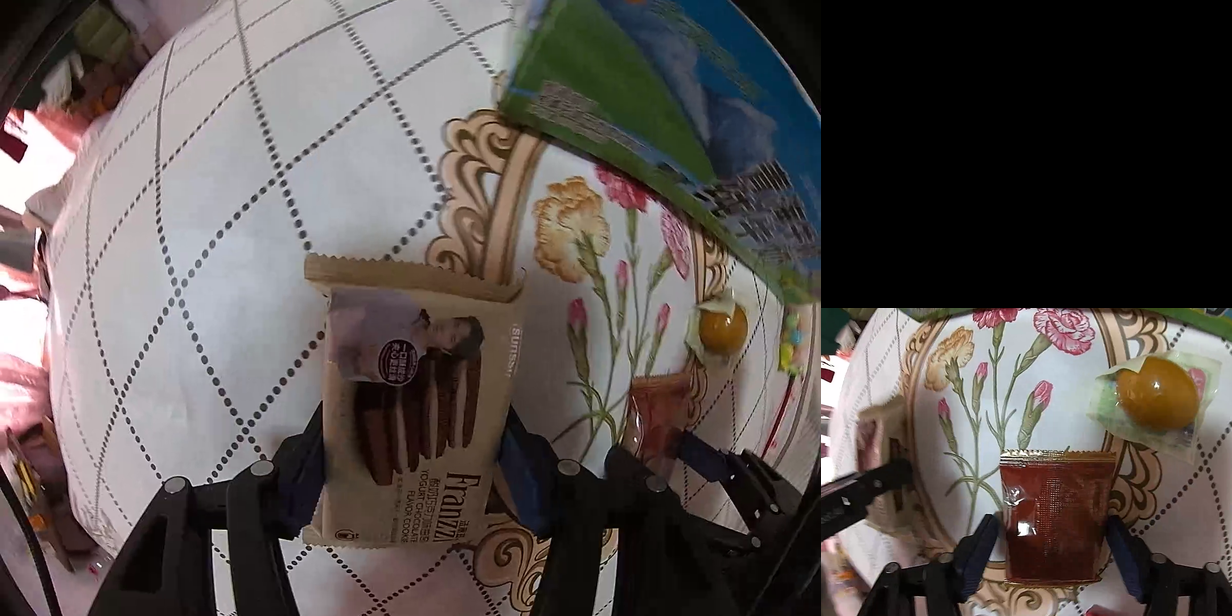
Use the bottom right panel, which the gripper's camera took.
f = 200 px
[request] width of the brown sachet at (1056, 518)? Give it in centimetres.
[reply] The brown sachet at (1056, 518): about 5.1 cm.
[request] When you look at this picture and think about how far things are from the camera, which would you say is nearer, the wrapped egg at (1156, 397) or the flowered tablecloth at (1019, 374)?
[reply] The wrapped egg is closest.
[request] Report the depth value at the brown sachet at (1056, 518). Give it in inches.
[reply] That's 3.8 in.
